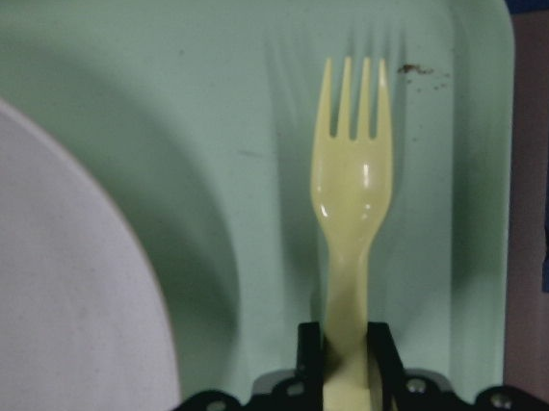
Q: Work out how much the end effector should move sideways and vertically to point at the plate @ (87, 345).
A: left 3.5 in, up 0.2 in
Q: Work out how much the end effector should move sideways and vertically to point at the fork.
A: right 0.1 in, up 2.7 in
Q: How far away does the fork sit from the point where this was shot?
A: 5.7 in
